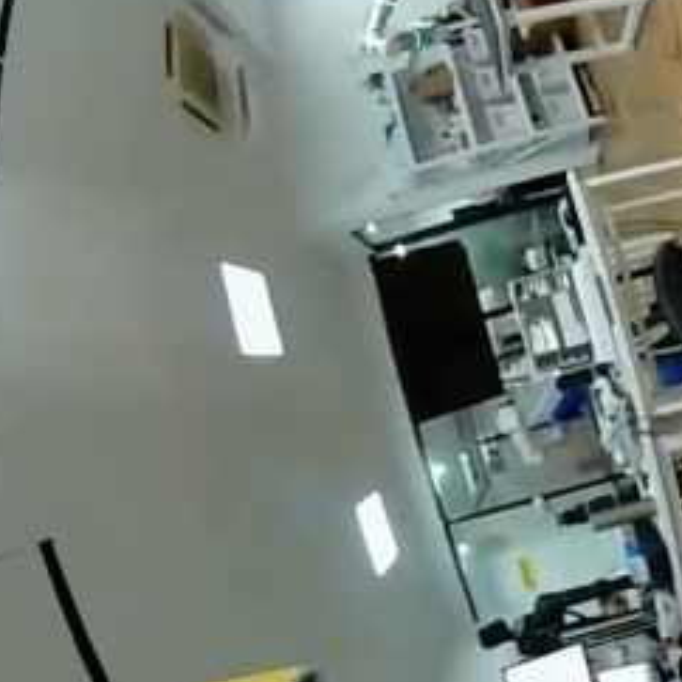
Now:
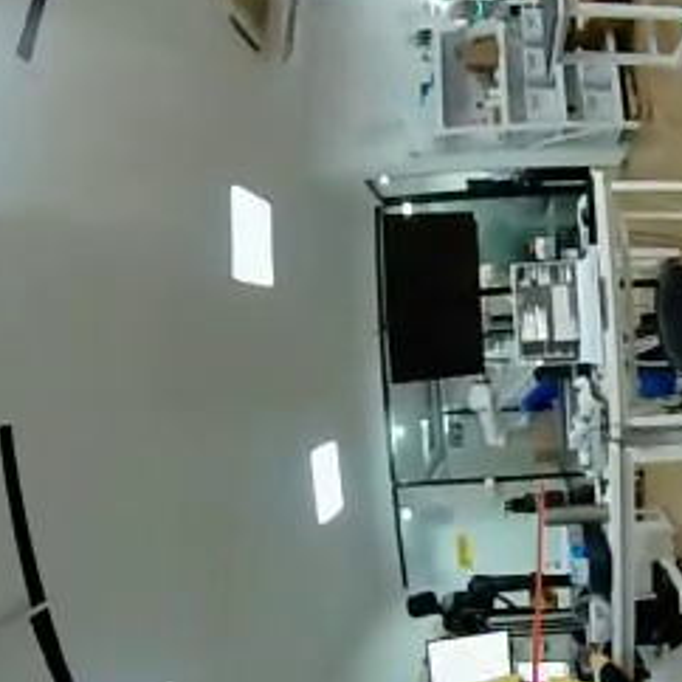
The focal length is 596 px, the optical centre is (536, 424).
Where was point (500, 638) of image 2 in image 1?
[575, 651]
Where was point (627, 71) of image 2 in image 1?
[580, 69]
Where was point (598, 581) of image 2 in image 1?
[659, 576]
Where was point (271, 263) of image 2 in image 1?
[277, 332]
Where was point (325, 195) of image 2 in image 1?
[316, 255]
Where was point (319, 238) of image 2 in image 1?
[319, 297]
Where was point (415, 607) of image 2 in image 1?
[488, 638]
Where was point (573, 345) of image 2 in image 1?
[585, 348]
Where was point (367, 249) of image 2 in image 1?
[369, 298]
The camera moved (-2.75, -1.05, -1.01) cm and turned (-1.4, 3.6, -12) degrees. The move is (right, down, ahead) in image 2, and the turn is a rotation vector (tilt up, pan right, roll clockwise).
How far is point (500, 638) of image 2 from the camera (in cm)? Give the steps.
Match in image 1: (575, 651)
Lens distortion: too large to triangulate
Depth by eye ≈ 232.6 cm
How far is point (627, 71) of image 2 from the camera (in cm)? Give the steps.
Match in image 1: (580, 69)
Lens distortion: too large to triangulate
Depth by eye ≈ 386.5 cm
